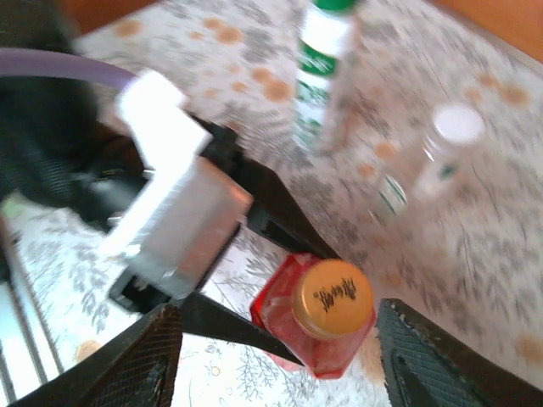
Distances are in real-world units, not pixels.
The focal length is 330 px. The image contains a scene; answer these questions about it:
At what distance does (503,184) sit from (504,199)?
2.1cm

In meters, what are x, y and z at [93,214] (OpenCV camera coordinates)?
(-0.096, 0.004, 0.176)

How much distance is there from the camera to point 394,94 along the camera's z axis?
465 mm

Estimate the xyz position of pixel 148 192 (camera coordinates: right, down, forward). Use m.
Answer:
(-0.040, -0.005, 0.107)

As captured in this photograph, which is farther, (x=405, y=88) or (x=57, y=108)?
(x=405, y=88)

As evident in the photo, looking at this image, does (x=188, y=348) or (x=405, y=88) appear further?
(x=405, y=88)

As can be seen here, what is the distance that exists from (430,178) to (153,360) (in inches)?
10.27

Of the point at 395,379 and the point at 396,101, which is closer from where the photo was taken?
the point at 395,379

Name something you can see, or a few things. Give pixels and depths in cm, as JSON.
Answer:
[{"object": "upright red bottle", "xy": [284, 318], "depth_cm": 16.9}, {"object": "orange cap", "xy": [333, 297], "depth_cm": 12.8}]

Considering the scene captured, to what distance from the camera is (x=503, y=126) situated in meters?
0.43

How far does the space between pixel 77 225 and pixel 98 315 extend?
0.381ft

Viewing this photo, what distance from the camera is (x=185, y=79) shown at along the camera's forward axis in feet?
1.62

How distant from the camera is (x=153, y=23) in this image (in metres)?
0.55

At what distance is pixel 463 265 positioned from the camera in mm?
354

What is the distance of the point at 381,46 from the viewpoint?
50.9 cm

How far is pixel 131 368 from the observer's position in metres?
0.07

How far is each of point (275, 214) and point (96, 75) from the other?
0.327 feet

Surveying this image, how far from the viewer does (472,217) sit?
37.8 cm
